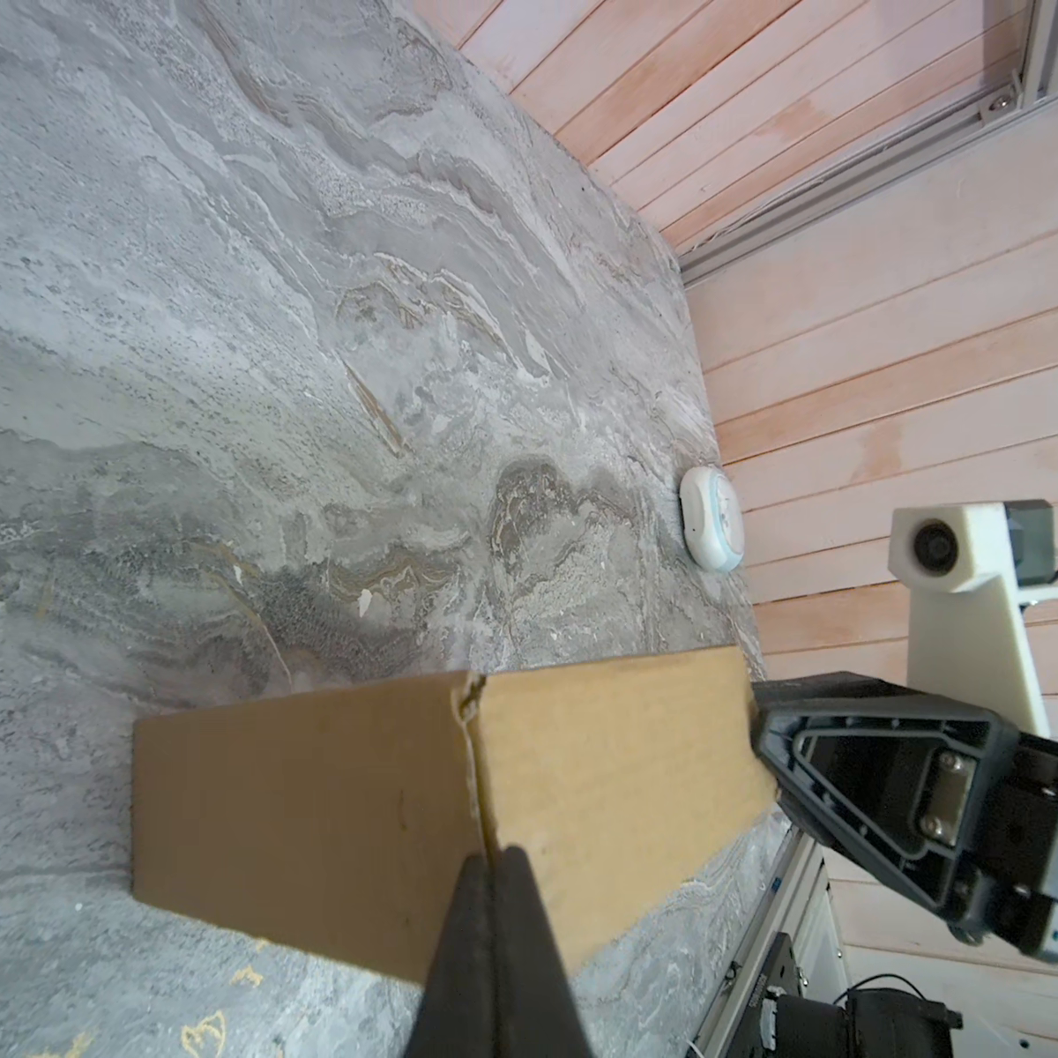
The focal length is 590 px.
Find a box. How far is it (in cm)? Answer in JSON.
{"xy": [313, 806], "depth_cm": 13.0}
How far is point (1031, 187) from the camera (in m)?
0.630
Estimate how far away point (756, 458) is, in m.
0.811
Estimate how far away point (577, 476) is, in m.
0.464
